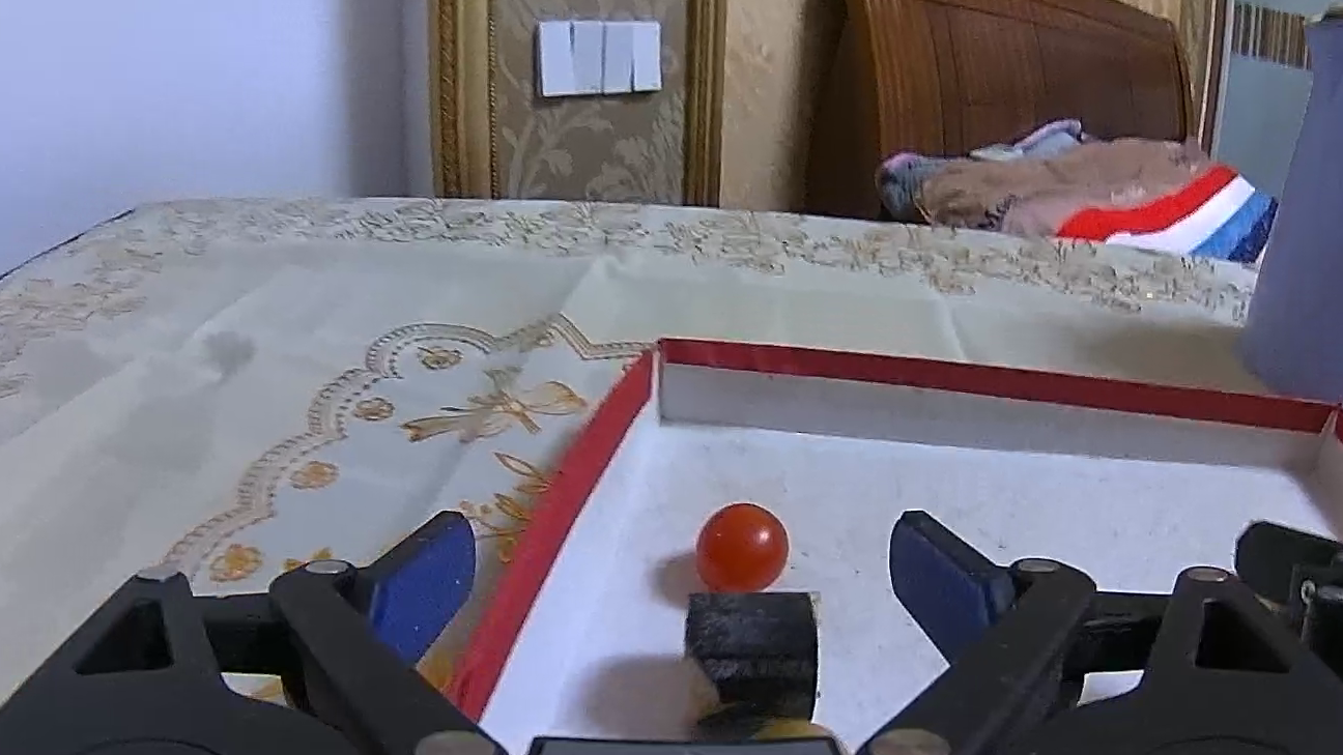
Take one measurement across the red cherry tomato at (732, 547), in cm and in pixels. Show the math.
True span ≈ 2.6 cm
Edge pixels: (695, 547), (787, 547)
Span in pixels = 787 - 695 = 92 px
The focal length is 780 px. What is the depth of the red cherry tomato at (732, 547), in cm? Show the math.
Distance from the camera = focal length * true span / span in pixels = 780 * 2.6 / 92 = 22.0 cm
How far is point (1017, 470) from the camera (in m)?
0.276
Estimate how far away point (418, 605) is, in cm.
10.9
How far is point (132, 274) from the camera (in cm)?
44.5
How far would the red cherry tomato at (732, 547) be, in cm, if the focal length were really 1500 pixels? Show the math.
Distance from the camera = focal length * true span / span in pixels = 1500 * 2.6 / 92 = 42.4 cm
